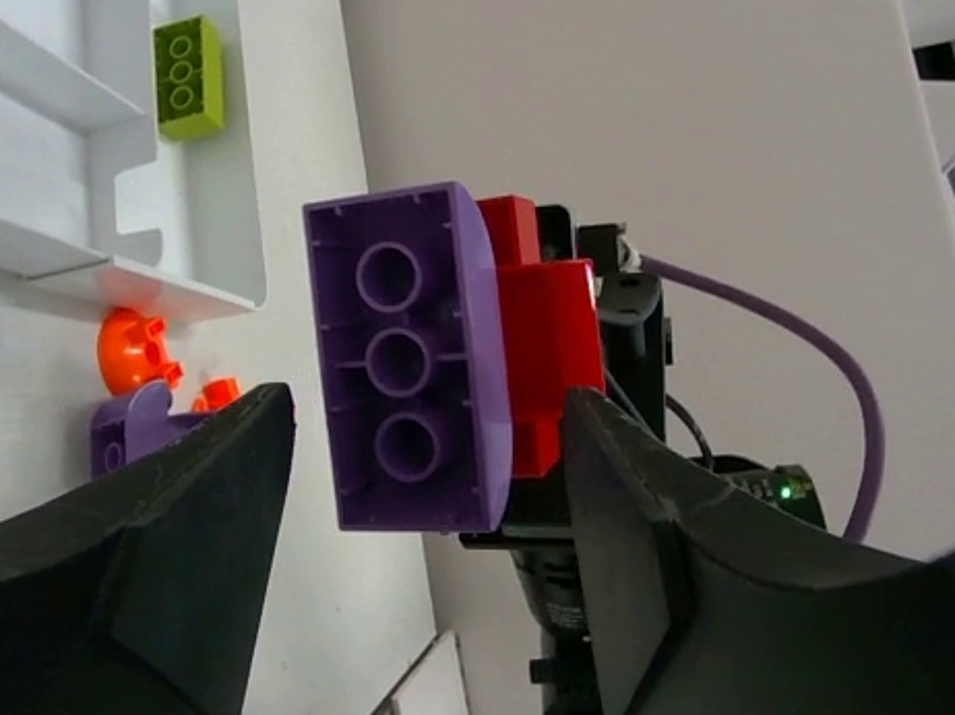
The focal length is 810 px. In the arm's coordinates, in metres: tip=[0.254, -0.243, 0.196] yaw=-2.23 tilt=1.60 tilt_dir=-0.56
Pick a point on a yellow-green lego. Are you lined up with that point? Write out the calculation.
Yellow-green lego: pixel (187, 48)
Going straight down, the gripper lands at: (428, 403)
Gap right in the picture ≈ 0.049 m, ignoring height (the point only appears left of the landing spot because of the viewpoint)
Gap up in the picture ≈ 0.335 m
Picture right, in the arm's axes = (cos(yaw), sin(yaw)) = (cos(-2.23), sin(-2.23)) = (-0.612, -0.790)
Picture up, in the arm's axes = (-sin(yaw), cos(yaw)) = (0.790, -0.612)
Move = gap right × picture right + gap up × picture up = 0.049 × (-0.612, -0.790) + 0.335 × (0.790, -0.612) = (0.235, -0.244) m
Goal = tip + move = (0.254, -0.243) + (0.235, -0.244) = (0.489, -0.487) m
Distance to move = √(0.235² + (-0.244)²) = 0.339 m
Lined up (within 0.02 m)? 0.339 ≥ 0.02, so no
